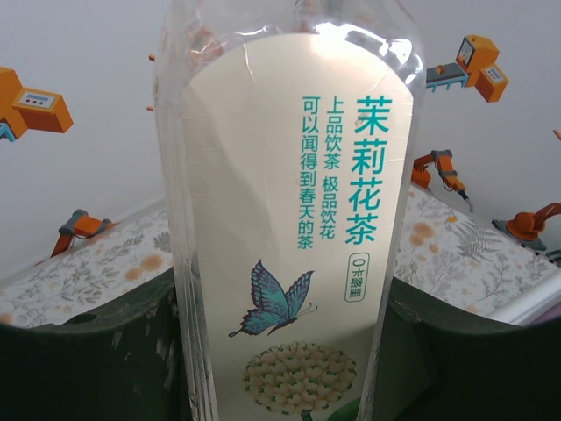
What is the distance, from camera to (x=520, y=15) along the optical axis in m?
0.634

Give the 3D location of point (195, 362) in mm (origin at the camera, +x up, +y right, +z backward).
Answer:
(-42, -23, -95)

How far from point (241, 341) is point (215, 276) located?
20 millimetres

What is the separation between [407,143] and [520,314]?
72.6 cm

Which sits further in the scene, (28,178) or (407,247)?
(407,247)

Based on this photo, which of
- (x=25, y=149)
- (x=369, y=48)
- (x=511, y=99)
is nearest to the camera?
(x=369, y=48)

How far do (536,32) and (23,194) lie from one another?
0.980m

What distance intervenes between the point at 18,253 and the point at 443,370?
2.621 feet

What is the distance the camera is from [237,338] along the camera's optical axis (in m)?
0.089

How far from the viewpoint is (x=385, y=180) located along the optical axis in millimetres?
79

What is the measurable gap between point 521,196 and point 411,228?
263 mm

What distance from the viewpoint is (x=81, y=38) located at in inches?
21.71

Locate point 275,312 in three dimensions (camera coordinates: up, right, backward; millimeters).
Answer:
(-25, 0, -86)

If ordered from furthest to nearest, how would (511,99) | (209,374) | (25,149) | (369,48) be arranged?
1. (511,99)
2. (25,149)
3. (209,374)
4. (369,48)

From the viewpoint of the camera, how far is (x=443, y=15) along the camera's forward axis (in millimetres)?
725

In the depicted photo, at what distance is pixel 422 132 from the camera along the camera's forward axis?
2.897 feet

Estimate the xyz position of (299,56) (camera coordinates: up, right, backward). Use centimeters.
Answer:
(3.1, 0.4, -6.8)

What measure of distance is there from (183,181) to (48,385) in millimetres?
43

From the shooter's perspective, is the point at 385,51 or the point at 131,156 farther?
the point at 131,156

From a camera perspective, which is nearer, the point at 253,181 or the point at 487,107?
the point at 253,181

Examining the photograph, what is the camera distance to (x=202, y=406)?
0.327 ft

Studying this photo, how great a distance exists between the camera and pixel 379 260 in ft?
0.284

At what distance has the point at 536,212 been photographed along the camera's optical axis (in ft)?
2.525
